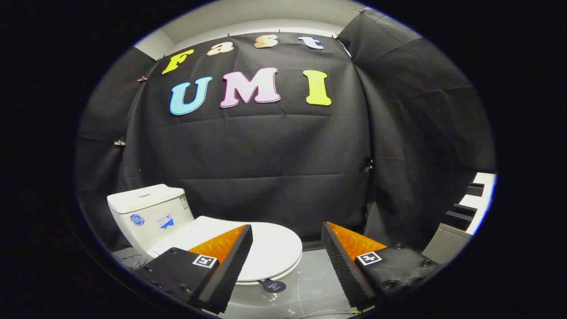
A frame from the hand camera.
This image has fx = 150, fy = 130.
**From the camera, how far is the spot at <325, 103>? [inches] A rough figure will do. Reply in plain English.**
Looks like 30in.

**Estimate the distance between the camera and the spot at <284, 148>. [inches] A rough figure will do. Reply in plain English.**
Close to 30in.

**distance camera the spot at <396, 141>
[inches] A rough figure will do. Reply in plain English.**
Estimated at 24in.

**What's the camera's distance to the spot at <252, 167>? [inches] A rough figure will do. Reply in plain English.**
Estimated at 29in.

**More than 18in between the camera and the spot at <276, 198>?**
yes

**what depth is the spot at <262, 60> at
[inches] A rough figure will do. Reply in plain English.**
Approximately 28in.

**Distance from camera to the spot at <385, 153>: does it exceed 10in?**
yes

